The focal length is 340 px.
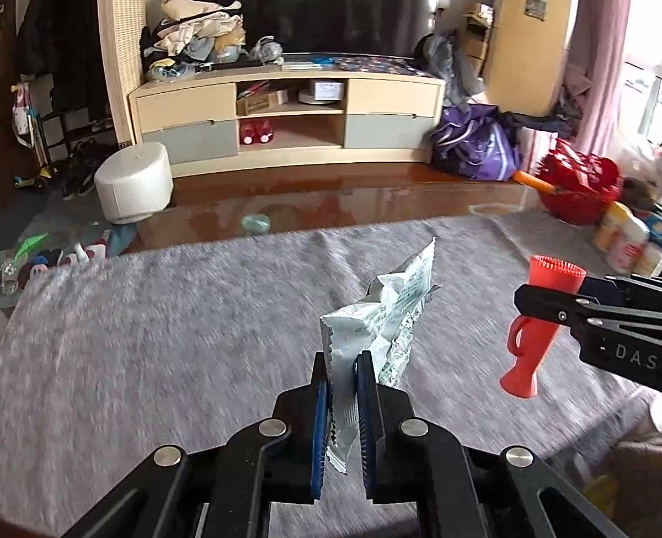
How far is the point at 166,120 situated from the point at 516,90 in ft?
6.114

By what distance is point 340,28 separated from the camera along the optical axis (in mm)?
1509

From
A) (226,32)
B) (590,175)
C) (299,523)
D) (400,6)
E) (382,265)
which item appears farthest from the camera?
(400,6)

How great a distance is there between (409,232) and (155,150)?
1.144 meters

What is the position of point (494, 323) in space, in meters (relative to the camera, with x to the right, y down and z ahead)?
(0.203, 0.067, 0.386)

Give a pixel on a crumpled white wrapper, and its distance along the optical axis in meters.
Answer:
[388, 308], 0.149 meters

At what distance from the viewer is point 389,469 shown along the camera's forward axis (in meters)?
0.064

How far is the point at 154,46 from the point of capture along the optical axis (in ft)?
4.081

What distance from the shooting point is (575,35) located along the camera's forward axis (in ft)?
4.200

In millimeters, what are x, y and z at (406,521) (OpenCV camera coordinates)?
(60, 206, 218)

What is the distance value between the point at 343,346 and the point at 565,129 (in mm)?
2103

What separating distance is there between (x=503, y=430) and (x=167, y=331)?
378 millimetres

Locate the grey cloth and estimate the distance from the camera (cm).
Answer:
(151, 319), 37.0 cm

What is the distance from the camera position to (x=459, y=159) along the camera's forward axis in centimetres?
156.3

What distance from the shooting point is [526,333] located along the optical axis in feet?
0.593

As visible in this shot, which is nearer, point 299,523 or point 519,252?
point 299,523

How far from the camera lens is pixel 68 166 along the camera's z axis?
149.7 centimetres

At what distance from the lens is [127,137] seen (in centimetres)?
125.1

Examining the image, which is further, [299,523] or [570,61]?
[570,61]
